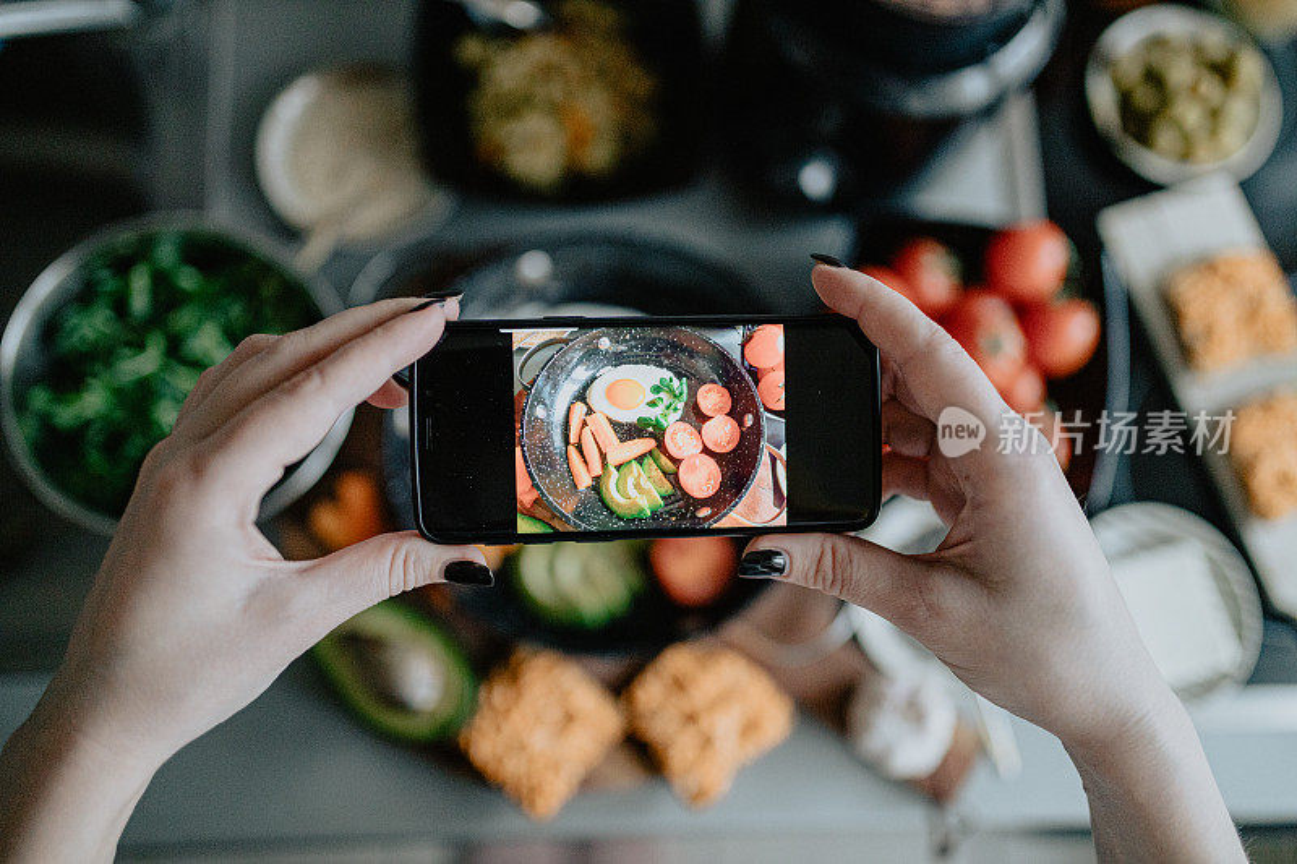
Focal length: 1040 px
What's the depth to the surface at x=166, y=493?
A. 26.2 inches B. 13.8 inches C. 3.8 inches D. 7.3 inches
B.
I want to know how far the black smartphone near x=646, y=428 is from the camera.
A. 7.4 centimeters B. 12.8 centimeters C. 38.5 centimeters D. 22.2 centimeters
C.
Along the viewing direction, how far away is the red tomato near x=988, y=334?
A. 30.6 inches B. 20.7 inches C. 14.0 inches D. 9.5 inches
B.
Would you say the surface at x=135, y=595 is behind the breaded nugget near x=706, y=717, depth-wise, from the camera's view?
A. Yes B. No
B.
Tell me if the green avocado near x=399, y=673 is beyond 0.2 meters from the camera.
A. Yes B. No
A.
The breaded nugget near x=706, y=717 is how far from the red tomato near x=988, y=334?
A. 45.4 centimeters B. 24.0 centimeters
B.
